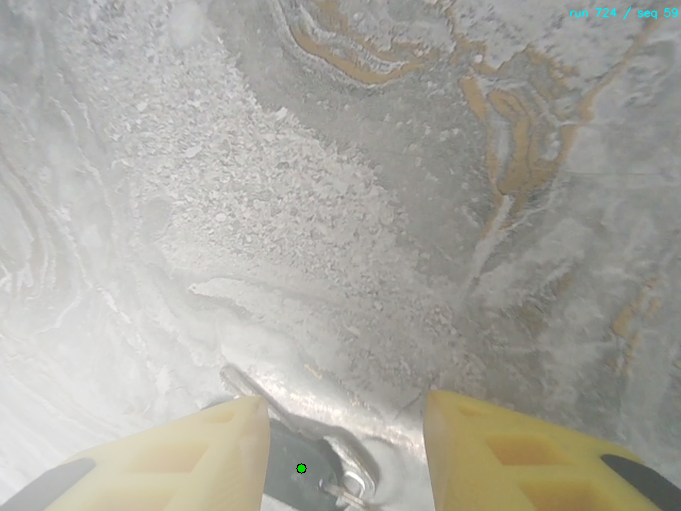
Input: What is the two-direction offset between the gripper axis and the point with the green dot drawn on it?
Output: The in-plane displacement between the gripper axis and the point with the green dot drawn on it amounts to 1.2 centimeters to the left and 2.7 centimeters down.
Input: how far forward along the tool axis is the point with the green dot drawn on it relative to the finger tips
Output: Measured along the approach axis, the fingertips are short of the point with the green dot drawn on it by 0.7 centimeters.
